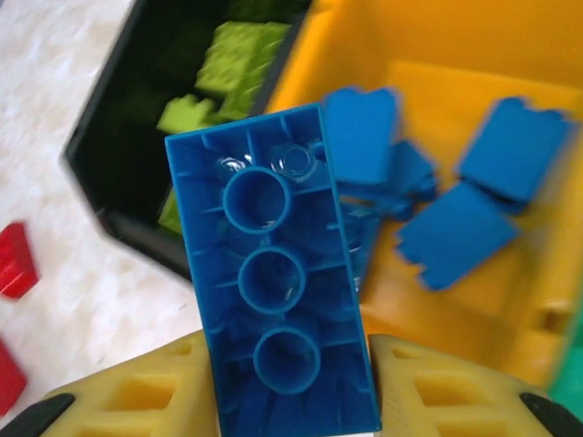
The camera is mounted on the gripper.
1. Gripper pointing at the long blue lego located at [277, 272] with under 40 mm of offset from its axis?
yes
2. How big is the gap between the gripper tips and the black bin located at [94, 142]? (Unit: millimetres) Roughly is fine.
182 mm
3. Camera-to-long blue lego located at [277, 272] range? (Unit: millimetres) Roughly is fine.
84 mm
